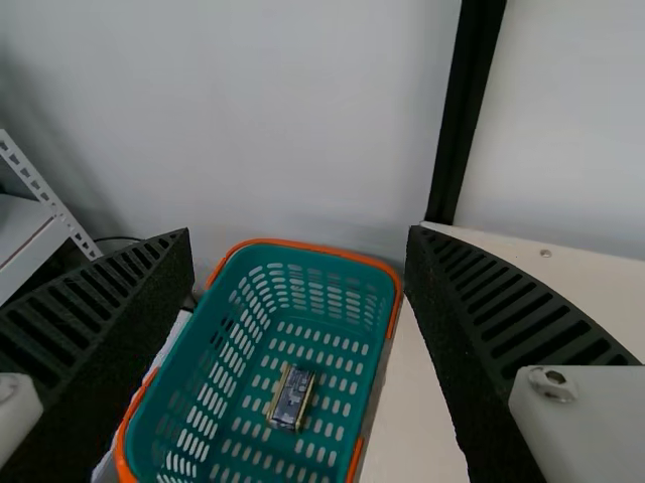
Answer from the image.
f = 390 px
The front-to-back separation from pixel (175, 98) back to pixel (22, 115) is 17.3 cm.
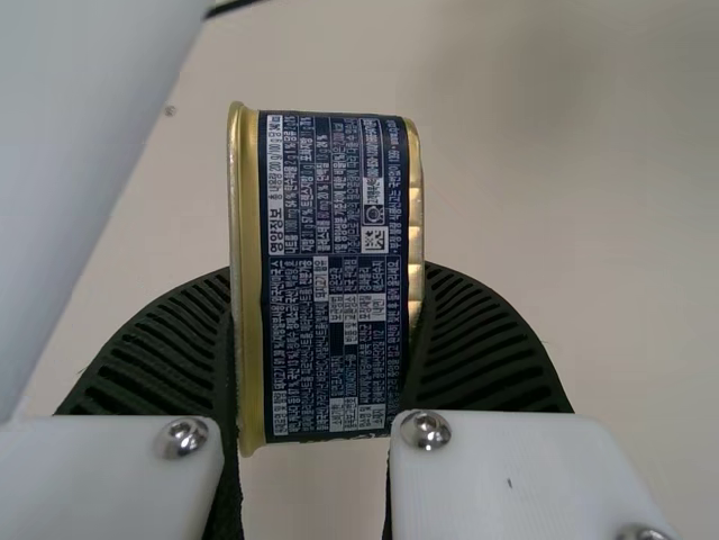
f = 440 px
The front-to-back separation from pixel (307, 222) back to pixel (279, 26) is 38.6 cm.
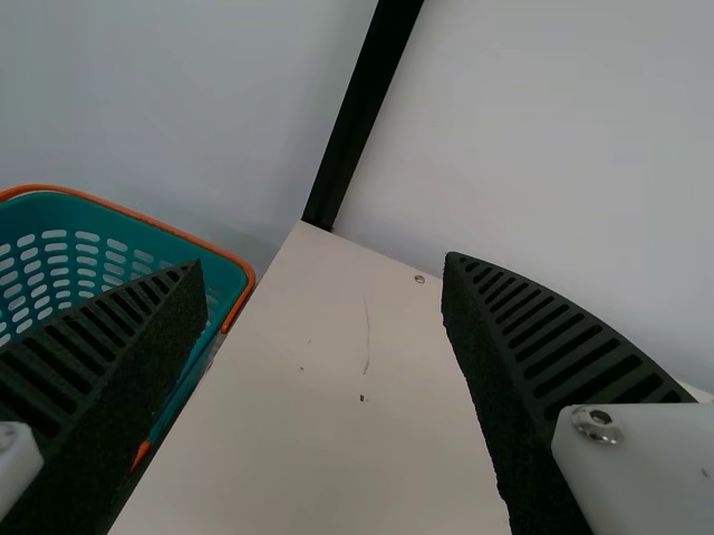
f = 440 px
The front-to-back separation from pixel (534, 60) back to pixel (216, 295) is 9.0 cm.
